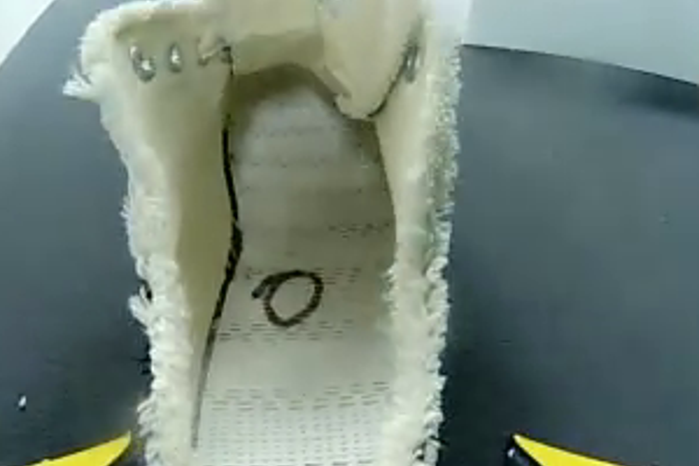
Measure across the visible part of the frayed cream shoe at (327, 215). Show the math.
Real size ~ 7.4 cm
Edges: (134, 256), (453, 189)
Size in pixels = sqrt((453 - 134)**2 + (256 - 189)**2) = 326 px
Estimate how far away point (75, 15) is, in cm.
40.8
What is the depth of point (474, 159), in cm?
24.2
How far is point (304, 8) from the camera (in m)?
0.157
